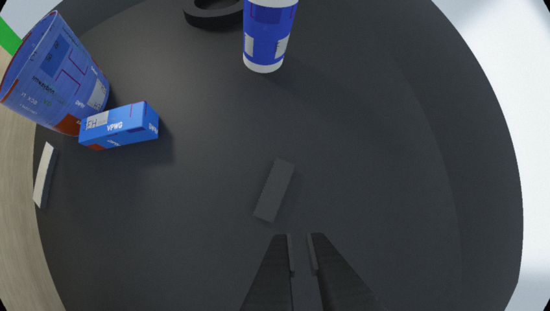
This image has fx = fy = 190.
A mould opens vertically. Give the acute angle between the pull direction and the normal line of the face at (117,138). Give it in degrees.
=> ~90°
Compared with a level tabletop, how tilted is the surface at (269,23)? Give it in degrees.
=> ~90°
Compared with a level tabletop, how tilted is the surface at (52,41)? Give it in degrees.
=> ~90°
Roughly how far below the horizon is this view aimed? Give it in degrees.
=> ~75°
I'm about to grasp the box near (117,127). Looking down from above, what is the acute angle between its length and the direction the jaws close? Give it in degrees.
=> ~9°
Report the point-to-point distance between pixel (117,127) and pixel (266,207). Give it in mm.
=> ~169 millimetres
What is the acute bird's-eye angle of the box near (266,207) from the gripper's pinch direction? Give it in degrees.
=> ~67°
